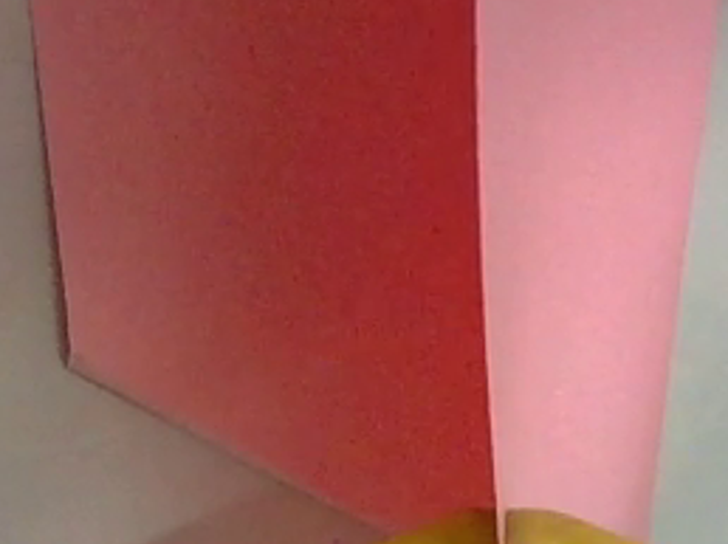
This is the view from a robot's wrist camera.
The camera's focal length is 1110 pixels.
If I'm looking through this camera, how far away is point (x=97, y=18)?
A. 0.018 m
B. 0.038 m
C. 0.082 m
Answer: C
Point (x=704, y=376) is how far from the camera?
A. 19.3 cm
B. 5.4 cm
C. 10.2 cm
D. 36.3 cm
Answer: A
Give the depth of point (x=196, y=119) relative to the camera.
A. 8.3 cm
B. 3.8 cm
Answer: A
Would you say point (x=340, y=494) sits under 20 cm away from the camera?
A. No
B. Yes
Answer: B
